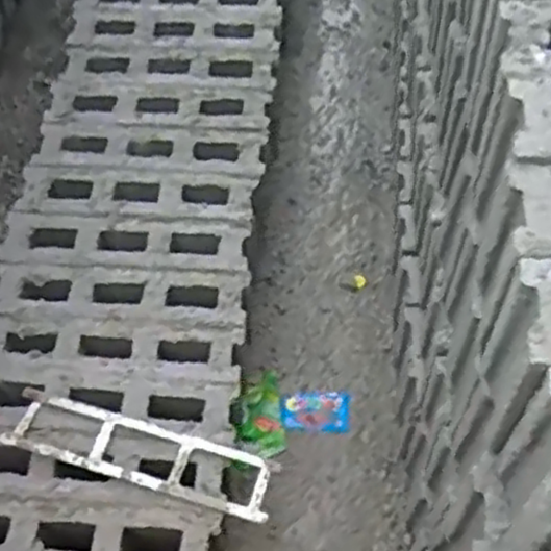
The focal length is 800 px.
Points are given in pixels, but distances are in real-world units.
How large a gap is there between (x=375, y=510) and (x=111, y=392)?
0.501m

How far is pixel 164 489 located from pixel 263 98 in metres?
0.763

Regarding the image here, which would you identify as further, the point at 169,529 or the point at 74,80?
the point at 74,80

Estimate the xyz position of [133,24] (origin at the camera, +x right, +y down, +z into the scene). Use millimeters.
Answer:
(-284, -502, 1637)

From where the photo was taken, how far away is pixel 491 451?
763 millimetres

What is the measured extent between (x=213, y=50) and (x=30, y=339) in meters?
0.697

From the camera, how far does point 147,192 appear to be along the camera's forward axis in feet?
4.565

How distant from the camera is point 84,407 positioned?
1152 millimetres

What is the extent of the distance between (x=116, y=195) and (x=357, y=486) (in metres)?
0.656

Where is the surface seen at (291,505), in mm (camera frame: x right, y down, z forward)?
(27, 395, 1349)

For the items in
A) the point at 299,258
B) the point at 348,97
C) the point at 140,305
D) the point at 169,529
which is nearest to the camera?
the point at 169,529

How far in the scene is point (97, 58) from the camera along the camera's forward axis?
1.585 m

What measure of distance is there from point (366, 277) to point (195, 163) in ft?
1.376

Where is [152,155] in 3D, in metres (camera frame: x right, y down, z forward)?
(-0.219, -0.212, 1.438)

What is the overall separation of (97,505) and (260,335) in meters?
0.536

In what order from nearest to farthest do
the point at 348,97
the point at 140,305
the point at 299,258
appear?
the point at 140,305, the point at 299,258, the point at 348,97

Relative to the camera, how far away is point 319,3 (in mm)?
2083

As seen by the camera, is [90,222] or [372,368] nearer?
[90,222]

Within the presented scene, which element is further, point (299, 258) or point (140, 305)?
point (299, 258)

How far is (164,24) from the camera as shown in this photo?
164.8 cm

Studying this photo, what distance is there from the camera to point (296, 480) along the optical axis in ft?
4.503

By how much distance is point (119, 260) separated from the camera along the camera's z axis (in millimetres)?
1320

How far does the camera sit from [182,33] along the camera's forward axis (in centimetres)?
163.2
